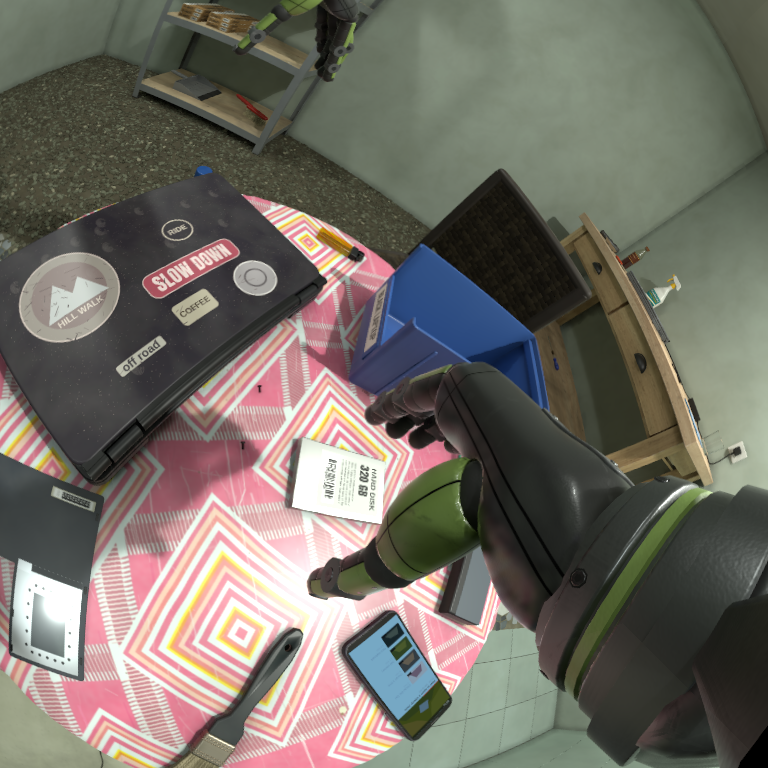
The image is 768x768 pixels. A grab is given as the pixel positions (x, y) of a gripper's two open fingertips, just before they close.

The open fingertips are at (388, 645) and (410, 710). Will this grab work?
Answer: No

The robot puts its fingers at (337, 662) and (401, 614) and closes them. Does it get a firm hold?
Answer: No

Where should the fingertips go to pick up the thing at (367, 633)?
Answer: [[369, 707], [427, 654]]

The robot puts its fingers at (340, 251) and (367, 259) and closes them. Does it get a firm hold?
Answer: Yes

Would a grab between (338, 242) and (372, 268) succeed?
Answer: Yes

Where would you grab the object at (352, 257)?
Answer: [[337, 245], [371, 267]]

